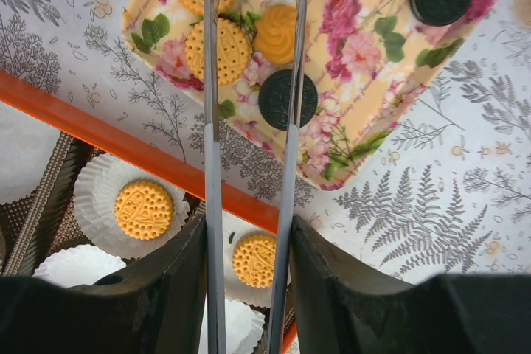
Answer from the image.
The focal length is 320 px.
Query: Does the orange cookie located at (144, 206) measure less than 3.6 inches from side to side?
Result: yes
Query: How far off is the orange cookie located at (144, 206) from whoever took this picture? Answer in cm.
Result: 26 centimeters
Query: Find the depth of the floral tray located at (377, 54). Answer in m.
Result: 0.25 meters
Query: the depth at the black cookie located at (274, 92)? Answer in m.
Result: 0.24 meters
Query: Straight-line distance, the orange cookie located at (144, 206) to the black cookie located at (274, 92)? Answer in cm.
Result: 14 centimeters
